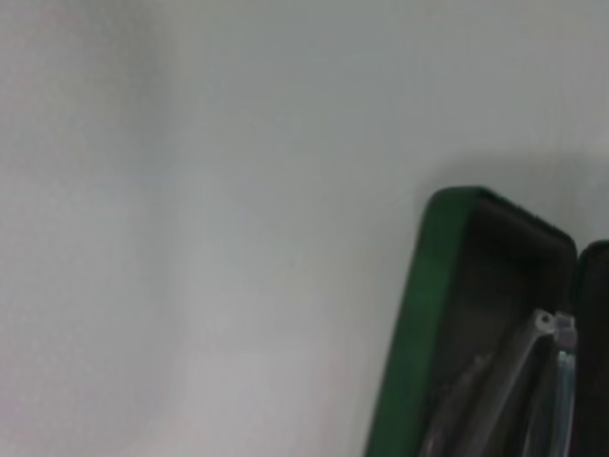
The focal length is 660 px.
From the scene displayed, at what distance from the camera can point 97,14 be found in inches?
8.95

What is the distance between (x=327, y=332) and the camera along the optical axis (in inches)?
8.77

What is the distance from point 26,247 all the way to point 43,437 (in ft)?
0.195

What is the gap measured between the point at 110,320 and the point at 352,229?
85mm

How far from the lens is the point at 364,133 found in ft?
0.767

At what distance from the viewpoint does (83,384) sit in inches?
8.31

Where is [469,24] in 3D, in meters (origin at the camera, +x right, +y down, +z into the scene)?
(0.060, -0.075, 0.244)

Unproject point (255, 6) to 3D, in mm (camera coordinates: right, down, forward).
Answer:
(-17, -78, 234)

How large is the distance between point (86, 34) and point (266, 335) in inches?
4.62

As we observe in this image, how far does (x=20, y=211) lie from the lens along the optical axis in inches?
8.50

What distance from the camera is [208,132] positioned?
227 mm

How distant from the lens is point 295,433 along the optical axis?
21.7 centimetres

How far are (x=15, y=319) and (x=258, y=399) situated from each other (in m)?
0.081

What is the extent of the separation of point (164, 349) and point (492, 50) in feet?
0.516

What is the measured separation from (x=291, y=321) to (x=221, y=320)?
0.023m

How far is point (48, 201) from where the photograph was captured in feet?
0.713

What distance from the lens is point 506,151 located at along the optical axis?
239 millimetres

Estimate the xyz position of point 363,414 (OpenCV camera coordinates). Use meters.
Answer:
(0.020, 0.062, 0.221)
